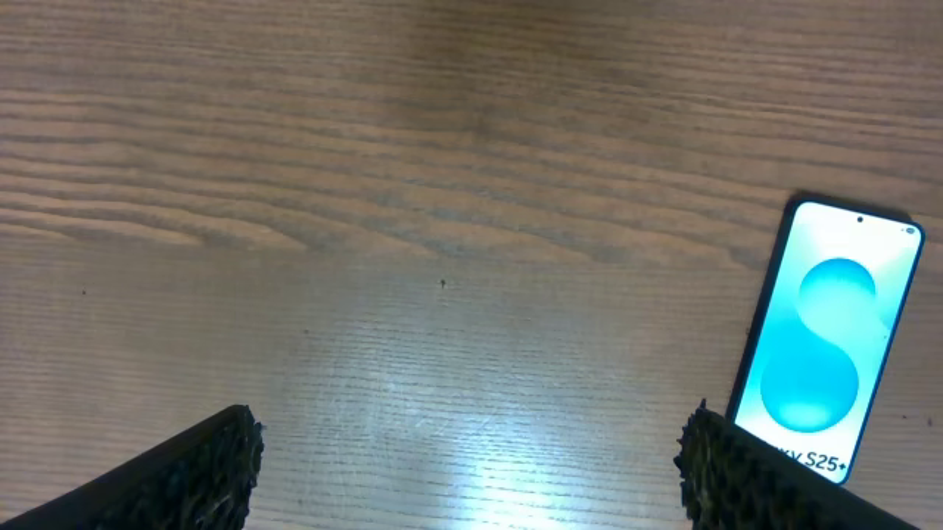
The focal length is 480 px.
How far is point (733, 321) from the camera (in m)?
0.276
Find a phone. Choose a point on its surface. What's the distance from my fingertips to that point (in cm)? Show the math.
Where the fingertips would meet: at (470, 435), depth ≈ 9.5 cm
Phone: at (849, 245), depth ≈ 26.3 cm
Forward = object depth − fingertip depth = 26.3 − 9.5 = 16.8 cm
Right of the fingertips ≈ 20.9 cm
Down from the fingertips ≈ -4.5 cm
Total distance = √(forward² + right² + down²) = √(16.8² + 20.9² + (-4.5)²) = 27.2 cm
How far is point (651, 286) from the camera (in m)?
0.274
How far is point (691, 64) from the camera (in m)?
0.262
